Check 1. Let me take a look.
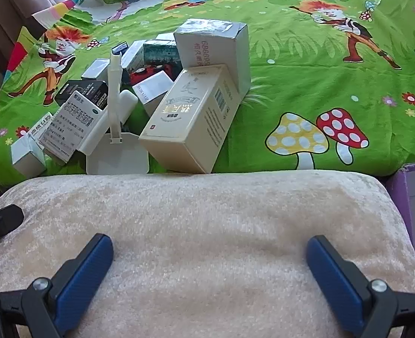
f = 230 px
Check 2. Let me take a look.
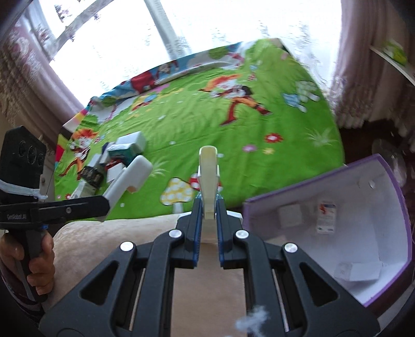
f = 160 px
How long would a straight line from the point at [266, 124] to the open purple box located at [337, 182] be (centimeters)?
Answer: 18.7 centimetres
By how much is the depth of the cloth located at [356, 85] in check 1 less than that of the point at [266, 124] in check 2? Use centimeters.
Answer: 6.6 centimetres
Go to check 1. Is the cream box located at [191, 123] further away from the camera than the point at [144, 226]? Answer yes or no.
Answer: yes
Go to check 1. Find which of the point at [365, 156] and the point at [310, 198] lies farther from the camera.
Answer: the point at [365, 156]
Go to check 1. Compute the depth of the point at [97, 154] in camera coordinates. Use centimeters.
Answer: 21.8 centimetres
